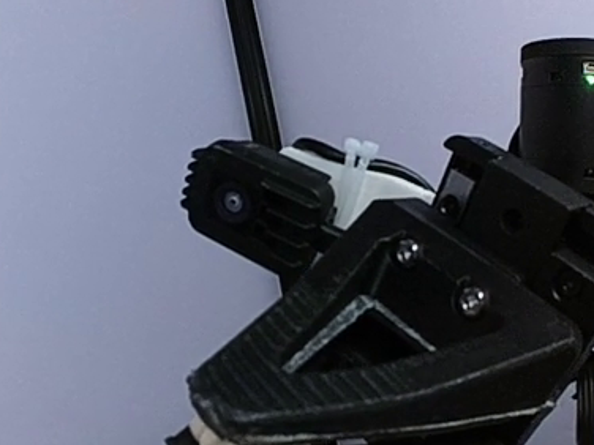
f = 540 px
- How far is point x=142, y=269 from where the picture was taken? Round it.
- I'd estimate 63 centimeters.
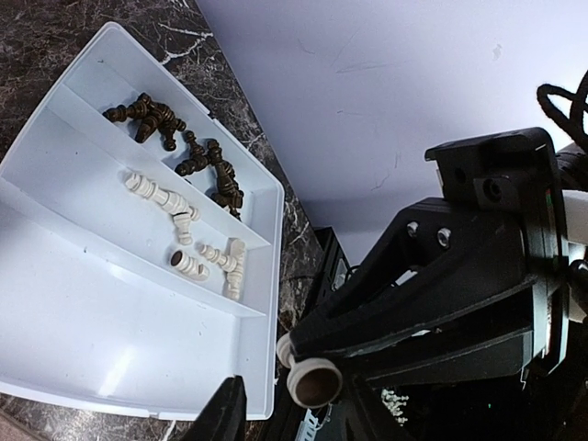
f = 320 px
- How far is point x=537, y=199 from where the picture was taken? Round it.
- I'd estimate 8 centimeters.
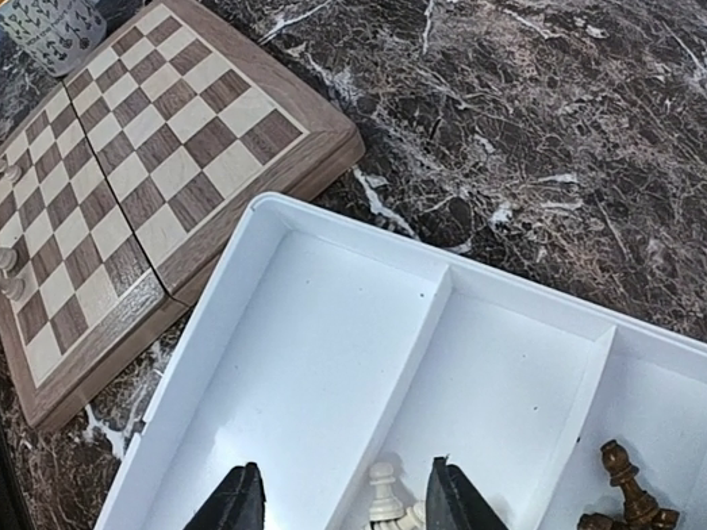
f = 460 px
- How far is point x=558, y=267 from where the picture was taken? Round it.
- I'd estimate 22 centimeters.
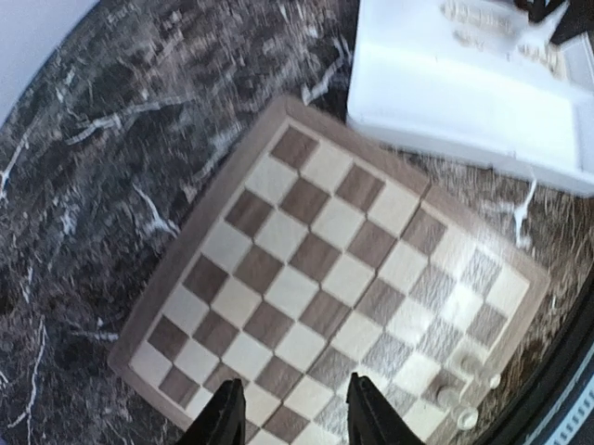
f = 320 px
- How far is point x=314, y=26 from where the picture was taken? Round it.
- I'd estimate 28 centimeters.
